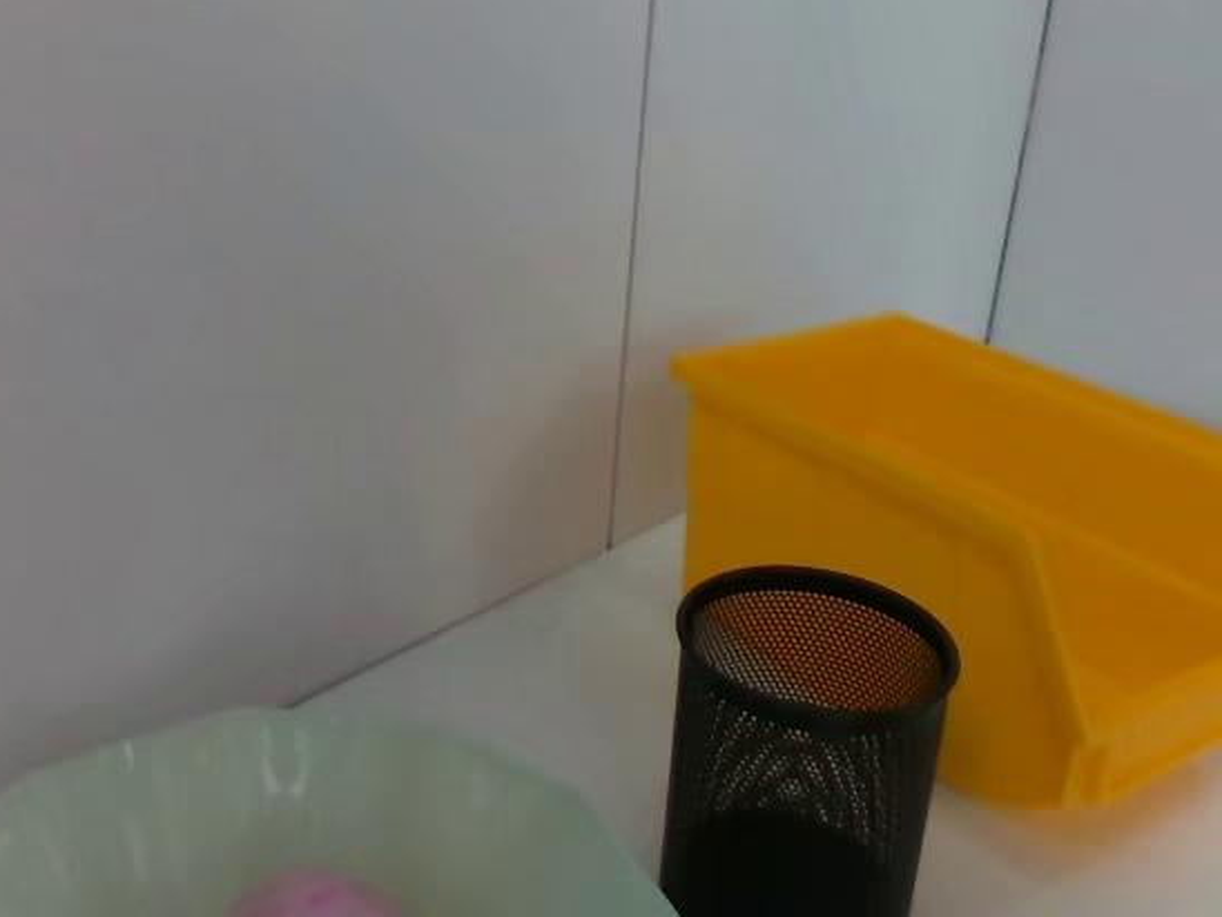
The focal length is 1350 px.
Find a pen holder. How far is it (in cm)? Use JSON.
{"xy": [810, 741], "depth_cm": 37.7}
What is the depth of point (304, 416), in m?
0.49
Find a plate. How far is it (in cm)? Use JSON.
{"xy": [244, 786], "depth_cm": 42.8}
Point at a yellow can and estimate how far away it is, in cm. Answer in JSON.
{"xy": [977, 518], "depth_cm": 45.7}
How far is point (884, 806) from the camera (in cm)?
39.0
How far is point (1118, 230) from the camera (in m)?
0.85
